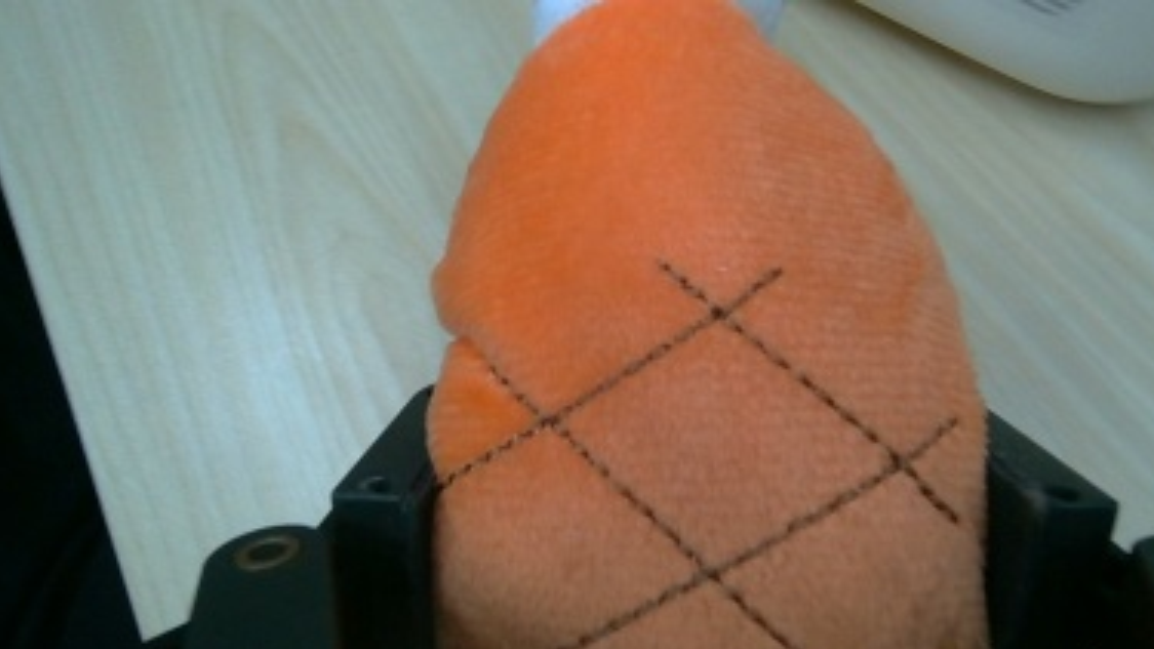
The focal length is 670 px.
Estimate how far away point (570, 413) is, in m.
0.069
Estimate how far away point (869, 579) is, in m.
0.065
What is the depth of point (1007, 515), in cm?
7.1
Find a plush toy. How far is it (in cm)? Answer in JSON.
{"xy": [706, 422], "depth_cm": 6.7}
